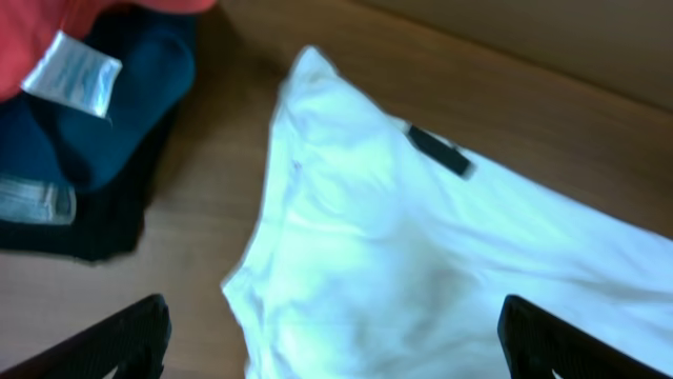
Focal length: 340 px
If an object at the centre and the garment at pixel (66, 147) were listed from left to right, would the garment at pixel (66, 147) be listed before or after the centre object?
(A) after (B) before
(B)
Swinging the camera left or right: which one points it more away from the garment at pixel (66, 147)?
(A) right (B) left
(A)
